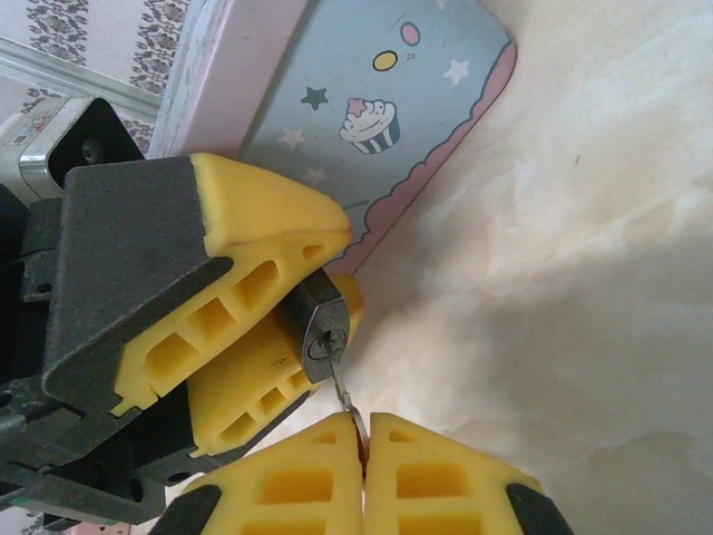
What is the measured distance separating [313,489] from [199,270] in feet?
0.147

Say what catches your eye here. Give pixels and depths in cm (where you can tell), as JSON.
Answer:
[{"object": "tin", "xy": [379, 112], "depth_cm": 11.9}, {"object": "thin silvery key", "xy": [342, 392]}, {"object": "tiny dark padlock", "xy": [322, 323], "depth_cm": 11.4}]

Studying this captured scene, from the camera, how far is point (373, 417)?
88mm

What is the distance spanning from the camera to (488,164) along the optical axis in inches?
4.80

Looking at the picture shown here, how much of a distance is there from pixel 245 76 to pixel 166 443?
9.2 centimetres

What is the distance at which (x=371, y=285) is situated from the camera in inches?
6.33

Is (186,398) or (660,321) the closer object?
(660,321)

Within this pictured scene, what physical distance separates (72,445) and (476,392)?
3.53 inches

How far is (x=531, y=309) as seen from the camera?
0.330 ft

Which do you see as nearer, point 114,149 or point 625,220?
point 625,220

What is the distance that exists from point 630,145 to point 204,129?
0.097 meters

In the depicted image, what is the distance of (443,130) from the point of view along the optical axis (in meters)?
0.128

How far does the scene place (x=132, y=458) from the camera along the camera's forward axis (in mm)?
111

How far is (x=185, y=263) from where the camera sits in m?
0.085

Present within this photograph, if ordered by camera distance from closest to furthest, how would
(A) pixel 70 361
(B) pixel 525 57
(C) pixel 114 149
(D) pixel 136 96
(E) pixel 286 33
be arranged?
1. (A) pixel 70 361
2. (E) pixel 286 33
3. (B) pixel 525 57
4. (C) pixel 114 149
5. (D) pixel 136 96

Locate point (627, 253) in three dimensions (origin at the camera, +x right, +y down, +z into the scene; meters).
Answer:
(0.053, -0.004, 0.084)

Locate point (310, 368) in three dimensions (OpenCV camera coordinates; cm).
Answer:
(-1.3, 2.7, 12.1)

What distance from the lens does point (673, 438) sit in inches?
2.84
